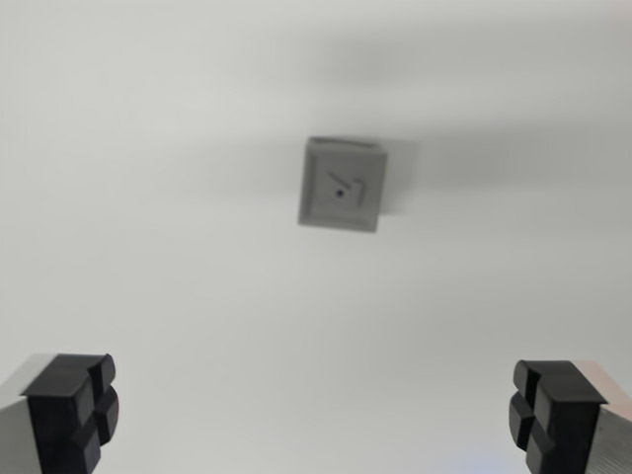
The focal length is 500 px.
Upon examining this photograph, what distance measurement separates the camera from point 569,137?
369 millimetres

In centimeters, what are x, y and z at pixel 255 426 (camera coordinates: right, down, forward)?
(-6.1, 16.6, 44.5)

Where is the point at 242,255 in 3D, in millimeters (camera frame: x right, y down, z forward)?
(-66, 13, 400)

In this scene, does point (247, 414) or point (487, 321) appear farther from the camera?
point (247, 414)

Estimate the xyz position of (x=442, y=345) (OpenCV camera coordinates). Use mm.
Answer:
(99, 89, 419)

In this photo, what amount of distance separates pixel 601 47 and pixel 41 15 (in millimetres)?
393

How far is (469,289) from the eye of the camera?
0.405 meters

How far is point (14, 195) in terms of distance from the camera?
390 mm

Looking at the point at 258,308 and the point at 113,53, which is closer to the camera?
the point at 113,53

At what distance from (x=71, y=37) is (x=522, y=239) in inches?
14.38

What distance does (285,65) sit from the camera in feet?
1.179

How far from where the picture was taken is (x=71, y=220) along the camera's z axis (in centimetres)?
39.5

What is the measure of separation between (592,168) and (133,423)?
43.4 cm

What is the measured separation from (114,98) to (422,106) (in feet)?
0.739

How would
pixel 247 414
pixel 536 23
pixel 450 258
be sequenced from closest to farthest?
pixel 536 23 → pixel 450 258 → pixel 247 414

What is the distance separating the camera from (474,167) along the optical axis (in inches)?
14.83

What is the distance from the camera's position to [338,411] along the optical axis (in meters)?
0.439

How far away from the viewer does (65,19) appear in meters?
0.354

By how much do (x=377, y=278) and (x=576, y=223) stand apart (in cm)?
15.8

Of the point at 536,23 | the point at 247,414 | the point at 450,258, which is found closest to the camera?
the point at 536,23

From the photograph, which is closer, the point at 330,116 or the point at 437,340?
the point at 330,116

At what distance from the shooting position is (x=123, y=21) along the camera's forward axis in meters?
0.354

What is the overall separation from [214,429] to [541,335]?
29.2 centimetres
